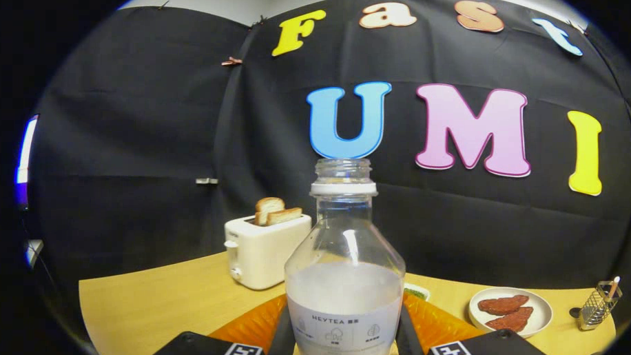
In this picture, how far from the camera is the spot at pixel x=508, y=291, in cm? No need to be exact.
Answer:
approximately 29 centimeters
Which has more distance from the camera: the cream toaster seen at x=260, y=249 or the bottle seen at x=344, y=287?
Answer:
the cream toaster
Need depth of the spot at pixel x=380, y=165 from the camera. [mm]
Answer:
approximately 654 millimeters
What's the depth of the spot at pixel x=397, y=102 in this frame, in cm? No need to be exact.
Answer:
approximately 63 centimeters
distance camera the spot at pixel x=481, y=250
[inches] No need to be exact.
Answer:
approximately 18 inches
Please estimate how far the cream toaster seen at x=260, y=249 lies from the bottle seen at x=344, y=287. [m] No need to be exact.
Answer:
approximately 0.39 meters
